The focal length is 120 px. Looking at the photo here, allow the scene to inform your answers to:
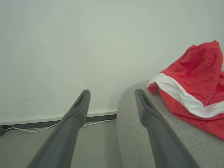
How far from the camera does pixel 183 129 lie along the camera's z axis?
214 mm

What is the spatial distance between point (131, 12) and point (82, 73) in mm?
304

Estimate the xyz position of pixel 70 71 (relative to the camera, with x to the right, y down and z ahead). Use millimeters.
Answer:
(-186, -57, 507)

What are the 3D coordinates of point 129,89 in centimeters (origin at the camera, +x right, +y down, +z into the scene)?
(6.1, 1.7, 39.3)

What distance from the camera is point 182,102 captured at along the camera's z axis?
0.707 ft

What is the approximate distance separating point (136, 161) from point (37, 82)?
20.55 inches

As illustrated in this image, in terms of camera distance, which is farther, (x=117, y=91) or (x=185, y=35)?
(x=117, y=91)

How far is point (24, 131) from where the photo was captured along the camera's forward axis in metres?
0.63

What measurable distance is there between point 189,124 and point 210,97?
0.06 m

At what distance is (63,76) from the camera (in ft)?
1.71

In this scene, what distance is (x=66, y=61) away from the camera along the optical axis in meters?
0.48

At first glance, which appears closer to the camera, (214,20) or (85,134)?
(214,20)

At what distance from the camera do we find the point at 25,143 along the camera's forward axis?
0.56 m

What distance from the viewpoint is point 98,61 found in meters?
0.48

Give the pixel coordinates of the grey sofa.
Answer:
[146,144]

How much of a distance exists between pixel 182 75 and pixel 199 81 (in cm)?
3.9

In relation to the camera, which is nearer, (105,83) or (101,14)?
(101,14)

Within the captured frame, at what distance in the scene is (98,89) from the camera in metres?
0.57

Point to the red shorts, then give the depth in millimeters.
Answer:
(199, 93), 201 millimeters
